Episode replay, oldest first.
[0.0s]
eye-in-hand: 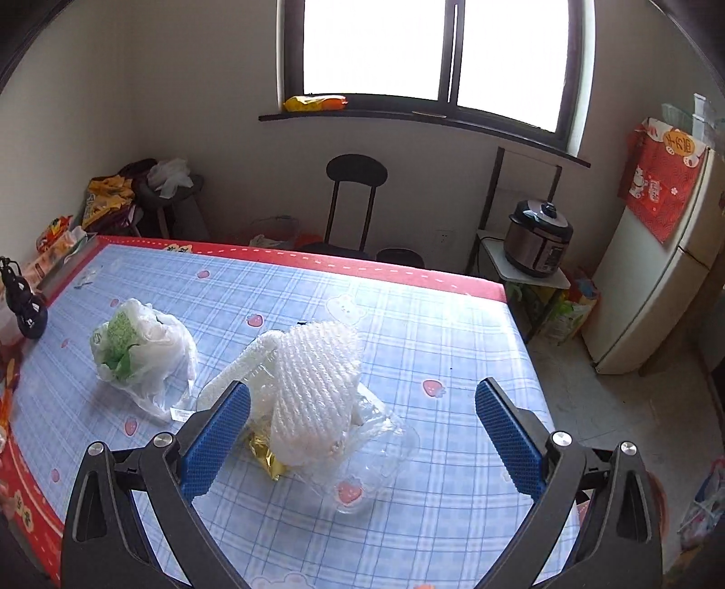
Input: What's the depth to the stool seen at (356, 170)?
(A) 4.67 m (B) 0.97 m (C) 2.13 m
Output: (B) 0.97 m
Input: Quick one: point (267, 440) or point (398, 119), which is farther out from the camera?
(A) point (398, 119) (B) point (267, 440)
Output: (A) point (398, 119)
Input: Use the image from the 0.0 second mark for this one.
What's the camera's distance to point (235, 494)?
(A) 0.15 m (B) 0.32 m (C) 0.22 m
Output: (C) 0.22 m
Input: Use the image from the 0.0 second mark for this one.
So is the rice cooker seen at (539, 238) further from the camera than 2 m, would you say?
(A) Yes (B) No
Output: (B) No
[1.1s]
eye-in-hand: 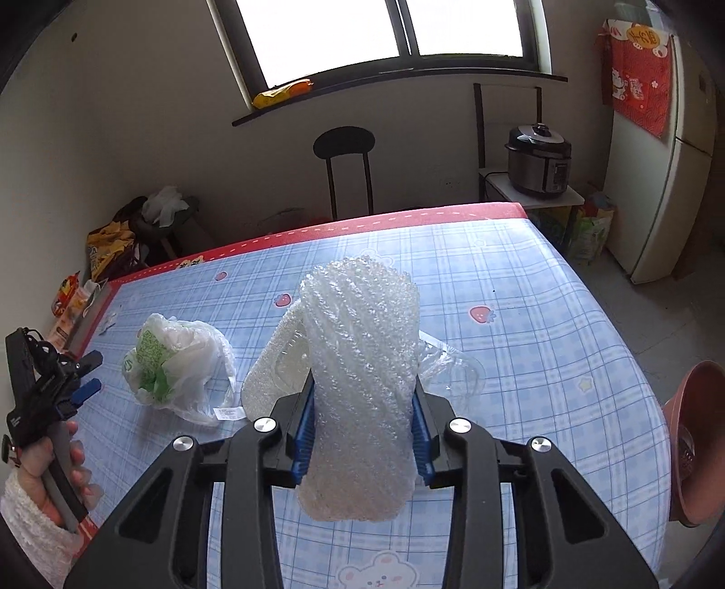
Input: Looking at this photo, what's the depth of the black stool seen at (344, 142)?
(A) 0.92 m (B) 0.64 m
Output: (A) 0.92 m
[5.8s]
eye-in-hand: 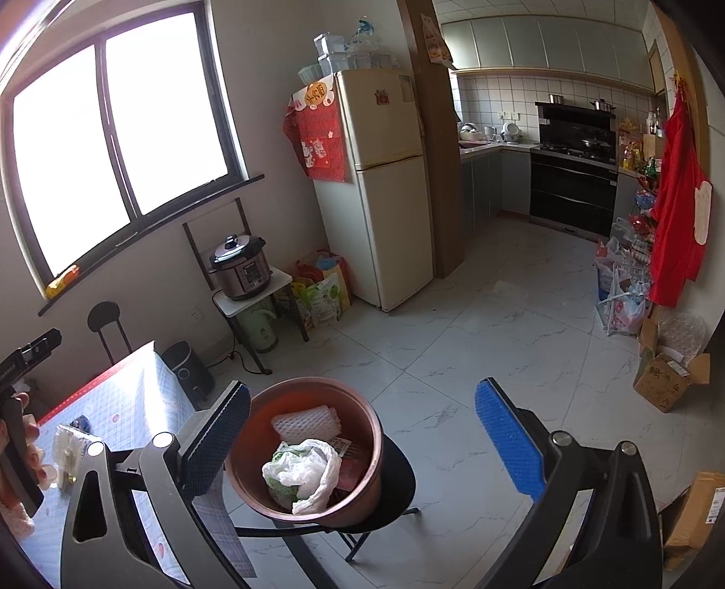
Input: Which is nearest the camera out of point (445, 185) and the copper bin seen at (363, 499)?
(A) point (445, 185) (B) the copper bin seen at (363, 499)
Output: (B) the copper bin seen at (363, 499)
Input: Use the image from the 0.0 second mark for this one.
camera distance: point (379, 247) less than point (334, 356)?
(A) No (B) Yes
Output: (A) No
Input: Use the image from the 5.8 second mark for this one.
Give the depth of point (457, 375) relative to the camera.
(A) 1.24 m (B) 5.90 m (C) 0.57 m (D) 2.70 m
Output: (A) 1.24 m
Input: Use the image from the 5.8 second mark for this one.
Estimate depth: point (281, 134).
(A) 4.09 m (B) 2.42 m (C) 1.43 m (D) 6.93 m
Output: (C) 1.43 m
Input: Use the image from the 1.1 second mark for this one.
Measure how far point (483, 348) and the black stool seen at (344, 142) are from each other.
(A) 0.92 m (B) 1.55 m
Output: (A) 0.92 m
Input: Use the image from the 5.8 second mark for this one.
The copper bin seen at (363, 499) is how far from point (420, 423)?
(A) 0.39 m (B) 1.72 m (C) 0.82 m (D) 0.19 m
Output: (C) 0.82 m
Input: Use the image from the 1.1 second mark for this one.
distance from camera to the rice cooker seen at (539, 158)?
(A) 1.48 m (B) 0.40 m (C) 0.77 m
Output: (C) 0.77 m
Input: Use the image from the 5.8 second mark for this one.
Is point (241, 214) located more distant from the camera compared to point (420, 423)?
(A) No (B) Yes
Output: (B) Yes
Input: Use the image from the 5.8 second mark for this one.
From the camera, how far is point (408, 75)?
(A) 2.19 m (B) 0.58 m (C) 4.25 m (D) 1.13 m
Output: (D) 1.13 m
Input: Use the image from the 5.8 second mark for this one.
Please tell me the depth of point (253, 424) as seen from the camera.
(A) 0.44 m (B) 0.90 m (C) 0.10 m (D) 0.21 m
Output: (A) 0.44 m
